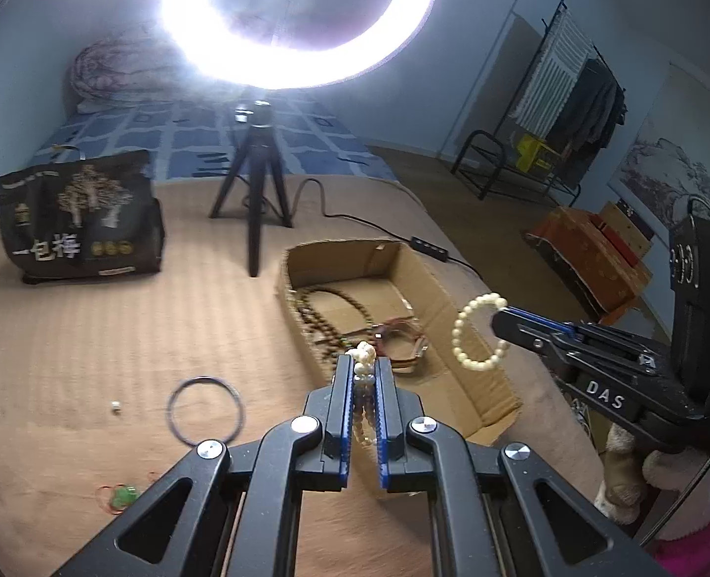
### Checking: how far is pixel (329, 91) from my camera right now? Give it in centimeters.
138.5 cm

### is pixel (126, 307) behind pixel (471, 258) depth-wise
No

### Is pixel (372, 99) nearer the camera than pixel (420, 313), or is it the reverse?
Pixel (420, 313)

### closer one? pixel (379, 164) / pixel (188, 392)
Pixel (188, 392)

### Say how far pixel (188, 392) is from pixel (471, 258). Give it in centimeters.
117.2 cm

